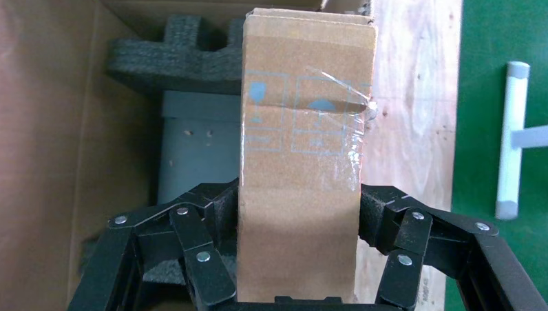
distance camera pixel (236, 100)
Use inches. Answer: 18.4 in
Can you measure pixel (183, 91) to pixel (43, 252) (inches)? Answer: 10.7 in
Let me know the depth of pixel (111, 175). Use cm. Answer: 41.9 cm
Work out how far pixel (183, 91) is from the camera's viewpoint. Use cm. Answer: 46.2 cm
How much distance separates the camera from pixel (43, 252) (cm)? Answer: 31.2 cm
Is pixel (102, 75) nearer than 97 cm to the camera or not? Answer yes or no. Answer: Yes
